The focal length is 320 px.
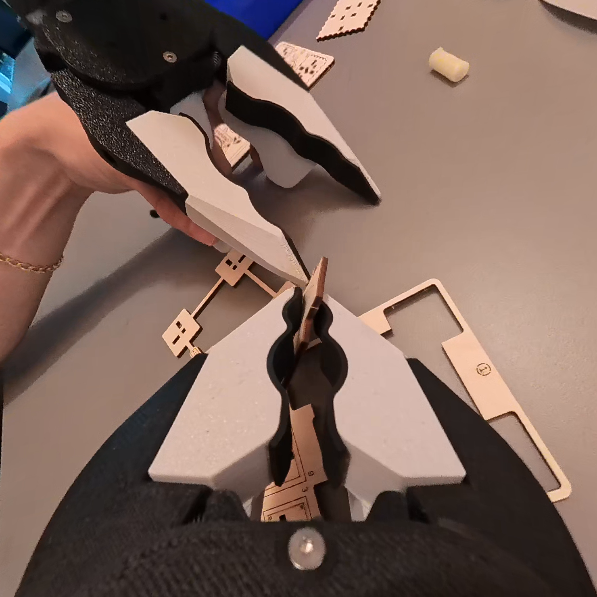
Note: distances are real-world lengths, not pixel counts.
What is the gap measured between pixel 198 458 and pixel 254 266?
160 millimetres

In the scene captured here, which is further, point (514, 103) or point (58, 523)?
point (514, 103)

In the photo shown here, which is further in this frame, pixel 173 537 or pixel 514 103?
pixel 514 103

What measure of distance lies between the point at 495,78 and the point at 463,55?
32 millimetres

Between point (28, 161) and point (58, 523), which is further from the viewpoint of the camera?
point (28, 161)

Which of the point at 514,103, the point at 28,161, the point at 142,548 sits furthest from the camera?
the point at 28,161

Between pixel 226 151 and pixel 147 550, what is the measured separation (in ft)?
0.964

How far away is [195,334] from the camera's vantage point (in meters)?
0.214

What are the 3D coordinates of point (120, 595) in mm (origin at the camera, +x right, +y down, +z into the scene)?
(-24, 41, 42)

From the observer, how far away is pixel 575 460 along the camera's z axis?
10.0cm

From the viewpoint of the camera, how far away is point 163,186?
0.475ft

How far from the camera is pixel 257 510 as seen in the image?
0.451 feet

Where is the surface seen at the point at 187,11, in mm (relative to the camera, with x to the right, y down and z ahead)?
(-53, -136, 169)

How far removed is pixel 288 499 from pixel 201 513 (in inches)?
3.73

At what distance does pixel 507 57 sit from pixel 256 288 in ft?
0.622

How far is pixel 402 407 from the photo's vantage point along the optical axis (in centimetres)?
7.6

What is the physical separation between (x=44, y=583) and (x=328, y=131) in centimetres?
19.1

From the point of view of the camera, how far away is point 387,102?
8.65 inches

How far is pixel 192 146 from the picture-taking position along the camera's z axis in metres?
0.153

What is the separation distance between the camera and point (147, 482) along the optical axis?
0.061 metres

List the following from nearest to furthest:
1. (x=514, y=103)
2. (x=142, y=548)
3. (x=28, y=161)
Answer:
(x=142, y=548), (x=514, y=103), (x=28, y=161)

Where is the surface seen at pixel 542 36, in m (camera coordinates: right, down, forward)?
(0.130, -0.137, 0.181)

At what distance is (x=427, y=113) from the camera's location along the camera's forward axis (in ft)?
0.648
